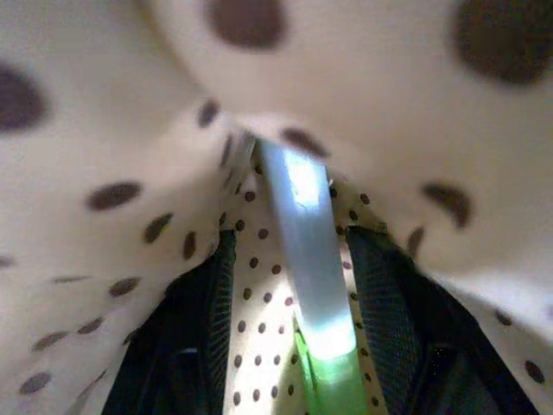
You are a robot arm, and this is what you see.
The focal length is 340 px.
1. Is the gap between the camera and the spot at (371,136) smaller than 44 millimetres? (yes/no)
no
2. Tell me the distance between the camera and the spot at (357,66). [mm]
about 53 millimetres
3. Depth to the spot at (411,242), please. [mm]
about 70 millimetres
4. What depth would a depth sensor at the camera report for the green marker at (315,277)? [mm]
about 98 millimetres
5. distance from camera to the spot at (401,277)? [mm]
about 70 millimetres
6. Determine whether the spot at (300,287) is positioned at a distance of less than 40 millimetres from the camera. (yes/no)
no
